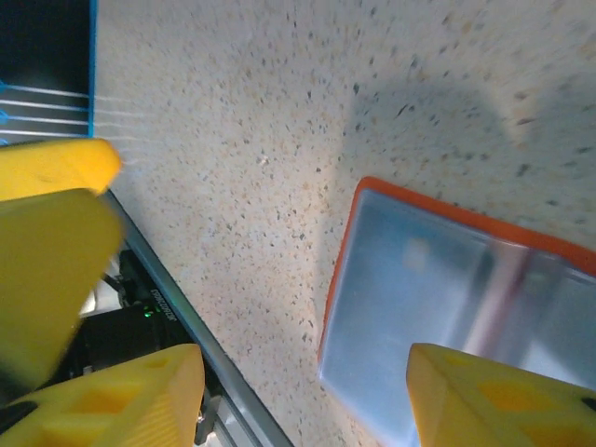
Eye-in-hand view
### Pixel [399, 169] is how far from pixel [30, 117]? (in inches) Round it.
20

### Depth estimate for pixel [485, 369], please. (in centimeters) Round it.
7

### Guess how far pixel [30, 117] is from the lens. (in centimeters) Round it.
45

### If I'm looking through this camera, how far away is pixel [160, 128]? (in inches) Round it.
12

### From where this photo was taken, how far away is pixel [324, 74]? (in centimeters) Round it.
16

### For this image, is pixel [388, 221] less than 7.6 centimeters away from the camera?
No.

